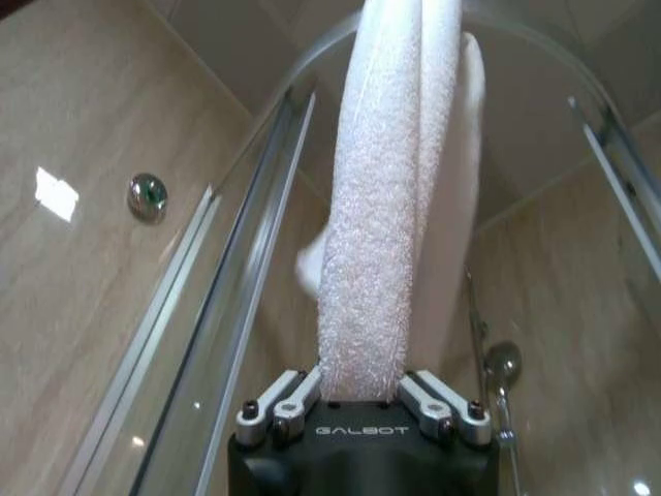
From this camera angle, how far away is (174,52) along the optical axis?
1.073m

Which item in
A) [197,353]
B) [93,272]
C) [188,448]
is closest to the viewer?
[188,448]

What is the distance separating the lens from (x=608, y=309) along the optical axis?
0.888m

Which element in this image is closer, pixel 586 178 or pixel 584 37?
pixel 584 37

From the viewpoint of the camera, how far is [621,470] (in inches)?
29.16

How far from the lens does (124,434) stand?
626 millimetres

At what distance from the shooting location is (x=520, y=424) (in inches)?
36.57

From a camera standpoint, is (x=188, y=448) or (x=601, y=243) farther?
(x=601, y=243)

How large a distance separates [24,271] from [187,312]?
0.983 ft

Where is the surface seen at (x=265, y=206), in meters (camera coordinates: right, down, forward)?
(-0.106, -0.057, 0.530)

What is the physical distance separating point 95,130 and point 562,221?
1.363 meters

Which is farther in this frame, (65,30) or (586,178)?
(586,178)

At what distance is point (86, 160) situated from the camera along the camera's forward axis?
78.6cm

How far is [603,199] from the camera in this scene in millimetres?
1022

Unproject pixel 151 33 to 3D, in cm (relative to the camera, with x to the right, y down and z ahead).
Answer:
(-56.3, -51.0, 103.5)

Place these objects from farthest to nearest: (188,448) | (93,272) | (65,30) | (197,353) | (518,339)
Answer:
(518,339) > (65,30) > (93,272) > (197,353) > (188,448)

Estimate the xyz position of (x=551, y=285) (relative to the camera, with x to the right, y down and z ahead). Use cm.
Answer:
(66.8, 7.3, 103.3)

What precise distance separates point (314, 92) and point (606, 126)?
23.08 inches

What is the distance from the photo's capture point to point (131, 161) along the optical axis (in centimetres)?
86.2

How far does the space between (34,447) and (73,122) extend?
0.541 m

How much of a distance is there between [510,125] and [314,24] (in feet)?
2.178

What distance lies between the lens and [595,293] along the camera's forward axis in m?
0.931

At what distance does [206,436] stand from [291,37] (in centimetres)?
95.4
